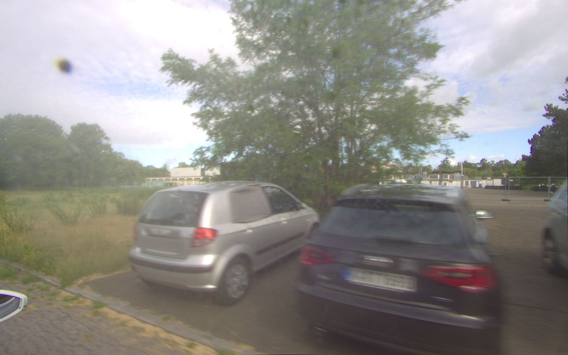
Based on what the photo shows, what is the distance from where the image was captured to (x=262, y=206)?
14.3ft

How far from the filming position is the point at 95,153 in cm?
5067

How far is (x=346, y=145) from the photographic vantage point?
1530 cm

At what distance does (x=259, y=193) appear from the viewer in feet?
14.5

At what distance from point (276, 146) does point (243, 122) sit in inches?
42.1

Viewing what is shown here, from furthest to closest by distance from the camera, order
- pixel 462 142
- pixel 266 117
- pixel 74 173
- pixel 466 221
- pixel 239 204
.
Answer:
pixel 74 173, pixel 462 142, pixel 266 117, pixel 239 204, pixel 466 221

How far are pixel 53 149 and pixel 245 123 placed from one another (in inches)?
2535

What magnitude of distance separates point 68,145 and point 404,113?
5563 cm

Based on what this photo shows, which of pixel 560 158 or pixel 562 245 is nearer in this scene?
pixel 562 245

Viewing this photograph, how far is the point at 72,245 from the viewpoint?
618 centimetres

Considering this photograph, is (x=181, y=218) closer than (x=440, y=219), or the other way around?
(x=440, y=219)

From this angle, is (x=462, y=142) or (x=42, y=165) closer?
(x=462, y=142)

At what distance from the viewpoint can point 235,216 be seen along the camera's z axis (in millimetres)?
3774

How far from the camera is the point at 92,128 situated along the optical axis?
49155 millimetres

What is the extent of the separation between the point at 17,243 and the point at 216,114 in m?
5.21

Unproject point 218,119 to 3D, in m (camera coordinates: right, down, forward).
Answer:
(-1.57, -1.46, 6.91)

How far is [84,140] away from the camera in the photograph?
47.8m

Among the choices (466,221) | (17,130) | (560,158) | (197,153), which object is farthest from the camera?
(17,130)

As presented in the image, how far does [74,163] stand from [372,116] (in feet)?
182

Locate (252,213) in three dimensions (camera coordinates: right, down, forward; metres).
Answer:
(-0.45, 0.42, 4.13)

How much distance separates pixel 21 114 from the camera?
6960 centimetres

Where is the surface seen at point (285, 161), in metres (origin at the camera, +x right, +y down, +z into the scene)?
(0.02, -0.60, 8.61)

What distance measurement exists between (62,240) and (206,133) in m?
5.78
